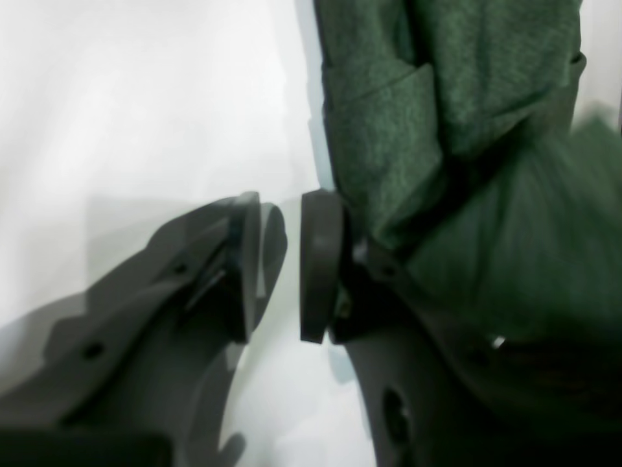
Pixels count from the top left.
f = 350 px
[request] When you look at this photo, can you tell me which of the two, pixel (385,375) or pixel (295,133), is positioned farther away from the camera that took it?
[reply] Pixel (295,133).
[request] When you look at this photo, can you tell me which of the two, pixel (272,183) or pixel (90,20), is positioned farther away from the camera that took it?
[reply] Pixel (272,183).
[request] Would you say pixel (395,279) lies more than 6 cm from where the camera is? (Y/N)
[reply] Y.
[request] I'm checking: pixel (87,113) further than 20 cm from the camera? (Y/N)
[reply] N.
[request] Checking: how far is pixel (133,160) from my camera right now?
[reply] Approx. 9 cm.
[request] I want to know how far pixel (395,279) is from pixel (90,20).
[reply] Approx. 9 cm.
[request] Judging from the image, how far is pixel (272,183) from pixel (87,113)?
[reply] Approx. 6 cm.
